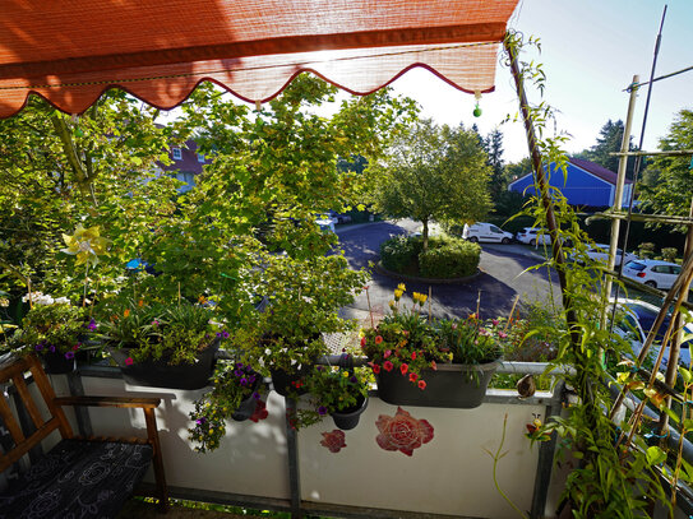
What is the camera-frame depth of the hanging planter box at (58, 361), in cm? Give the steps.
Edges: (41, 359), (75, 359)
Actual size across the view ≈ 21.4 cm
Apparent size = 75 − 41 = 34 px
Focal length ≈ 330 px
Depth = focal length × actual size / apparent size = 330 × 21.4 / 34 = 207.7 cm
